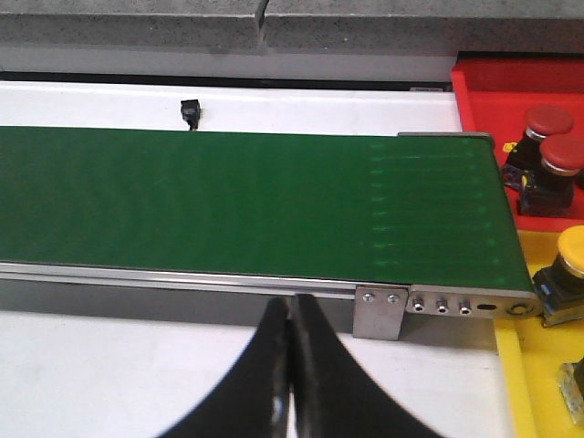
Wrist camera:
Input: How much more remote from the camera is the spot at pixel (x=352, y=68) than the spot at pixel (x=121, y=243)? Tell me briefly.
Output: By about 22 centimetres.
Input: Give me the range from the camera to the spot at pixel (x=341, y=246). Tell me briefly.
Output: Depth: 31 centimetres.
Input: the camera and the spot at pixel (x=401, y=158) more than 50 centimetres apart?
Output: Nope
Input: farther from camera: the spot at pixel (x=334, y=411) than the spot at pixel (x=440, y=95)?
Output: Nope
Input: Tell me how far into the scene the spot at pixel (x=314, y=391) sits, measured from the camera. Tell me briefly.
Output: Roughly 7 centimetres from the viewpoint.
